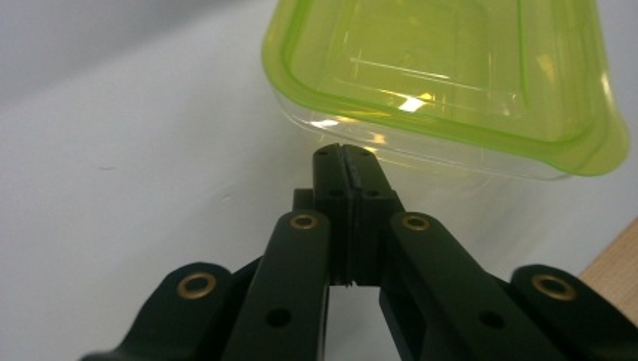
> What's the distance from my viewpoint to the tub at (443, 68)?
17.1 cm.
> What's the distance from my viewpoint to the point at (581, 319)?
5.3 cm.
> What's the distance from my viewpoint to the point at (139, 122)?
14.6 cm.
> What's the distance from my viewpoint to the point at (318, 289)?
5.8 cm.
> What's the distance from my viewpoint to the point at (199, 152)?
14.2 cm.
